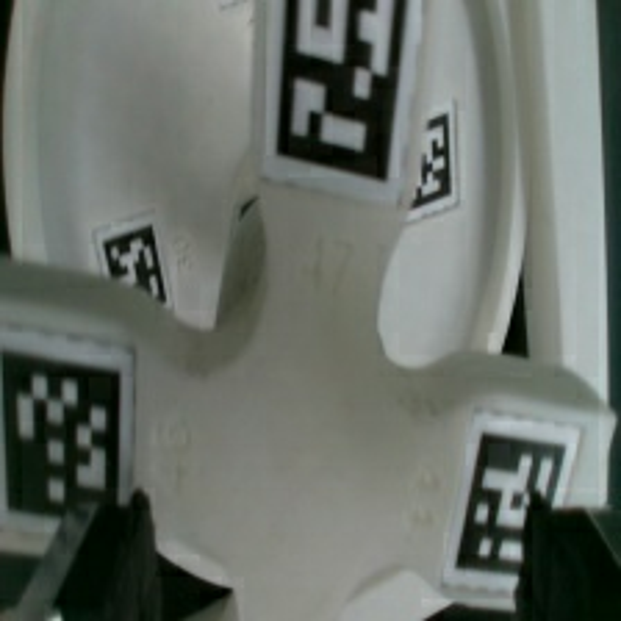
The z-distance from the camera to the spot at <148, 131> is 173 millimetres.
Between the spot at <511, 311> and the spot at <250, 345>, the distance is 166 millimetres.
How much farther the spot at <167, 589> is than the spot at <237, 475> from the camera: 135 millimetres.
